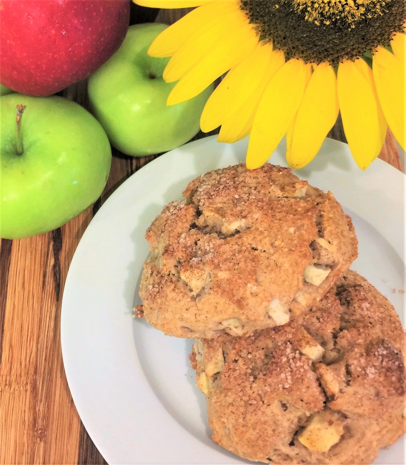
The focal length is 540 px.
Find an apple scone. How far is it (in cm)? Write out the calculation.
Pixel: (244, 253)
Edge pixels: (140, 294), (344, 214)
Size in the image = sqrt((344 - 140)^2 + (294 - 214)^2) = 219 px
Real size ≈ 9.5 cm
Distance = focal length * real size / size in the image = 540 * 9.5 / 219 = 23.4 cm
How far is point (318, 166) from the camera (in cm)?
28.3
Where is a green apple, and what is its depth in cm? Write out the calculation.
Pixel: (142, 98)
Edge pixels: (120, 47), (164, 150)
Size in the image = sqrt((164 - 120)^2 + (150 - 47)^2) = 112 px
Real size ≈ 5.6 cm
Distance = focal length * real size / size in the image = 540 * 5.6 / 112 = 27.0 cm
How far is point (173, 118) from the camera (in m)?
0.27
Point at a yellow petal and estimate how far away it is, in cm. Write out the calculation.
Pixel: (277, 111)
Edge pixels: (250, 169), (300, 60)
Size in the image = sqrt((300 - 250)^2 + (169 - 60)^2) = 120 px
Real size ≈ 5.3 cm
Distance = focal length * real size / size in the image = 540 * 5.3 / 120 = 23.9 cm
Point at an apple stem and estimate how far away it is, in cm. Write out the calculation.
Pixel: (18, 128)
Edge pixels: (18, 154), (19, 105)
Size in the image = sqrt((19 - 18)^2 + (154 - 105)^2) = 49 px
Real size ≈ 2.2 cm
Distance = focal length * real size / size in the image = 540 * 2.2 / 49 = 24.2 cm
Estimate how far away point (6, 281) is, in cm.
29.7
